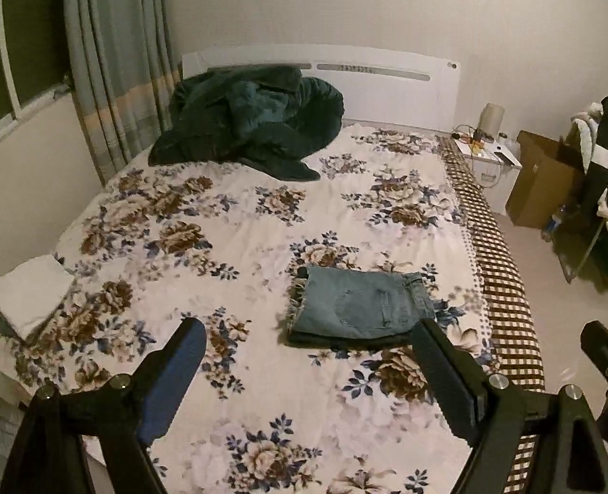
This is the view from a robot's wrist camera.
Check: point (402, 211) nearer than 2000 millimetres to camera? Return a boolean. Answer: true
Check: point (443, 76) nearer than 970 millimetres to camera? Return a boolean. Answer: false
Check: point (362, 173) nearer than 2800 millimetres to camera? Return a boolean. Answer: true
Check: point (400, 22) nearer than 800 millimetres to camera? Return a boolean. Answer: false
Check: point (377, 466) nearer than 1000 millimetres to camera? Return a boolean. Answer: true
